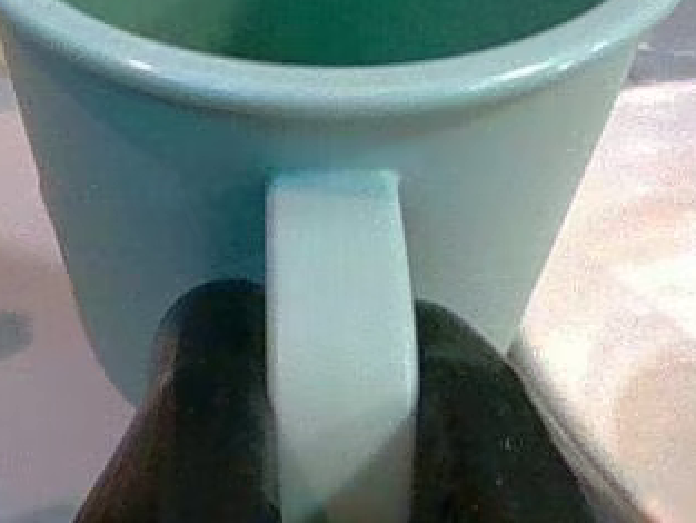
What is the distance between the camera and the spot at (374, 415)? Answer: 71mm.
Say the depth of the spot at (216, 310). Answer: 83mm.
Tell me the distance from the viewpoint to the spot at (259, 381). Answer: 72mm.
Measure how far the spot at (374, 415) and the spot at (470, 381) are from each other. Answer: 9mm.
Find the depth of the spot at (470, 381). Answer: 74mm.
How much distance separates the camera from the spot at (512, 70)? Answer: 75mm.
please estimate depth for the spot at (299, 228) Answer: 77mm.
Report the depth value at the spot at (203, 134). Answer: 77mm.
